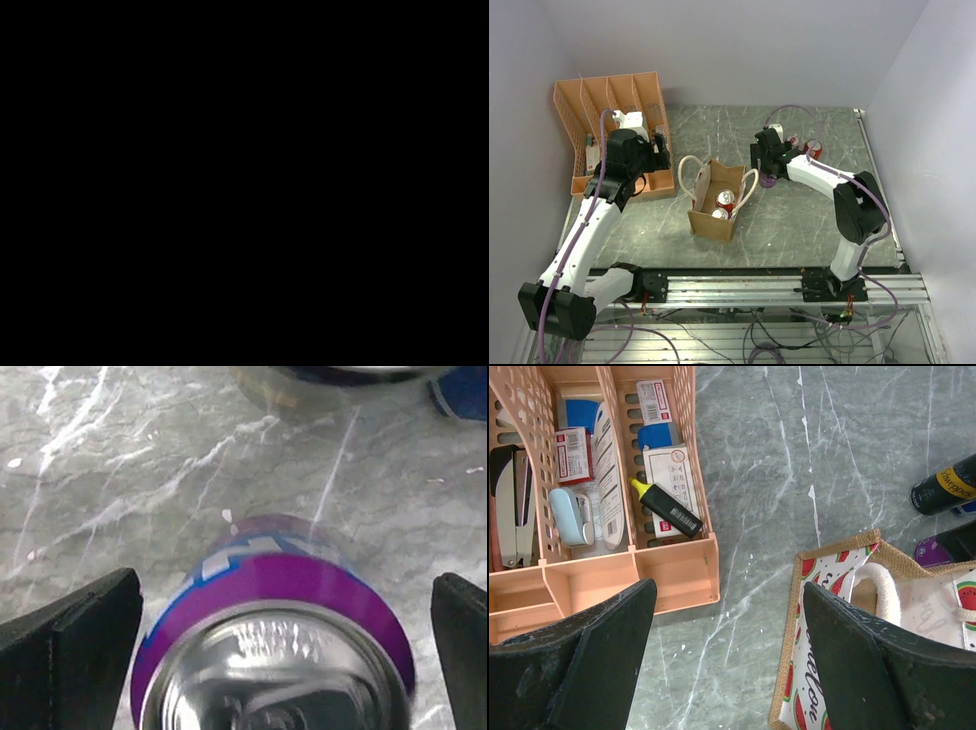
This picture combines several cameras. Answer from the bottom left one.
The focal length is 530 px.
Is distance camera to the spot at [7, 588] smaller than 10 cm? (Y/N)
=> N
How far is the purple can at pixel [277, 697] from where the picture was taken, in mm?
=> 104 mm
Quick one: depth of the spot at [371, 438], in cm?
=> 20.7 cm
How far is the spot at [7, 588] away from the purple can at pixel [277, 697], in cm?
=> 15.6 cm
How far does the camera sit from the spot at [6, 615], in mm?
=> 225 mm
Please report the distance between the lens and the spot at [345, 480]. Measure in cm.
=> 21.0 cm
